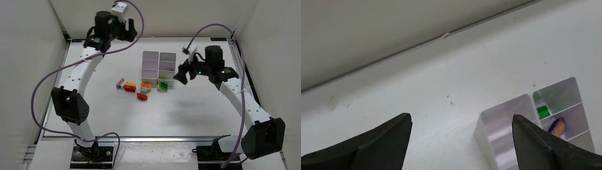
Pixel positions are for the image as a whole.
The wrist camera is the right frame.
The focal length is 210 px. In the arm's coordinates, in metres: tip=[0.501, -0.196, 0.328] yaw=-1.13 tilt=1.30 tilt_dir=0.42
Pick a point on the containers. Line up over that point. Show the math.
Containers: at (496, 136)
Going straight down, the gripper lands at: (452, 164)
Gap right in the image ≈ 0.095 m
Gap up in the image ≈ 0.061 m
Image right, in the arm's axes = (cos(yaw), sin(yaw)) = (cos(-1.13), sin(-1.13)) = (0.427, -0.904)
Image up, in the arm's axes = (-sin(yaw), cos(yaw)) = (0.904, 0.427)
Move = gap right × image right + gap up × image up = 0.095 × (0.427, -0.904) + 0.061 × (0.904, 0.427) = (0.096, -0.060) m
Goal = tip + move = (0.501, -0.196) + (0.096, -0.060) = (0.597, -0.256) m
Distance to move = √(0.096² + (-0.060)²) = 0.113 m
Lined up already (within 0.02 m)? 0.113 ≥ 0.02, so no
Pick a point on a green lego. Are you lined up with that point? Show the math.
Green lego: at (543, 111)
Going straight down, the gripper lands at: (452, 164)
Gap right in the image ≈ 0.205 m
Gap up in the image ≈ 0.119 m
Image right, in the arm's axes = (cos(yaw), sin(yaw)) = (cos(-1.13), sin(-1.13)) = (0.427, -0.904)
Image up, in the arm's axes = (-sin(yaw), cos(yaw)) = (0.904, 0.427)
Move = gap right × image right + gap up × image up = 0.205 × (0.427, -0.904) + 0.119 × (0.904, 0.427) = (0.195, -0.135) m
Goal = tip + move = (0.501, -0.196) + (0.195, -0.135) = (0.696, -0.331) m
Distance to move = √(0.195² + (-0.135)²) = 0.237 m
Lined up (within 0.02 m)? 0.237 ≥ 0.02, so no
